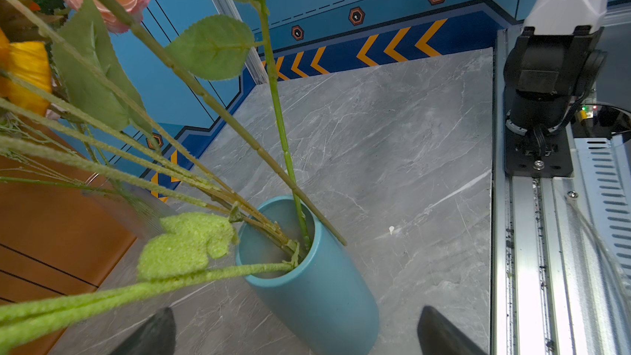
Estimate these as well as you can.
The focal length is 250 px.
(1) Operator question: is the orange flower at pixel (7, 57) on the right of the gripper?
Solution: No
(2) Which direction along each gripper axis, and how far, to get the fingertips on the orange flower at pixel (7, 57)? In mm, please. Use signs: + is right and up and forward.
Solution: -153, 81, 87
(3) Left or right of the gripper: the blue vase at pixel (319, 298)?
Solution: right
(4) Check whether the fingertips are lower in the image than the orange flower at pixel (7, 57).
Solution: Yes
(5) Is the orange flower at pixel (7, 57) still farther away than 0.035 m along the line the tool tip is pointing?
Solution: Yes
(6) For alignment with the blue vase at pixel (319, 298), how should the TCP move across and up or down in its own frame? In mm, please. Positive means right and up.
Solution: 18, -71
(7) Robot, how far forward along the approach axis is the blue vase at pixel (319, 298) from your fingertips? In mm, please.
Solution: 68
